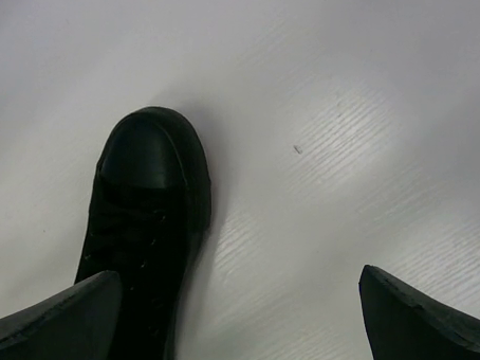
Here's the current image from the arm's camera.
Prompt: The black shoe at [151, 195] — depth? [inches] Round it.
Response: 11

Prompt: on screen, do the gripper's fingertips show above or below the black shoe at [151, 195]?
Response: below

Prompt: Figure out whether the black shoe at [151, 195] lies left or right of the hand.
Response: left

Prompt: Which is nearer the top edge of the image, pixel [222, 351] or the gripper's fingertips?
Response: the gripper's fingertips

